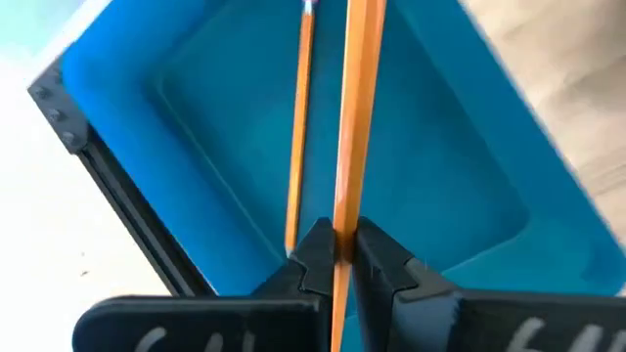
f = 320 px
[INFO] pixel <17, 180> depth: 28.7 centimetres
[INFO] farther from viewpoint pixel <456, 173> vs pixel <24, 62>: Pixel <24, 62>
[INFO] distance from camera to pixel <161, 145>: 21.2 centimetres
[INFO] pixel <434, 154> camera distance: 20.3 centimetres
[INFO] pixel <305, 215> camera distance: 23.2 centimetres
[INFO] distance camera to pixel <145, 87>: 22.8 centimetres
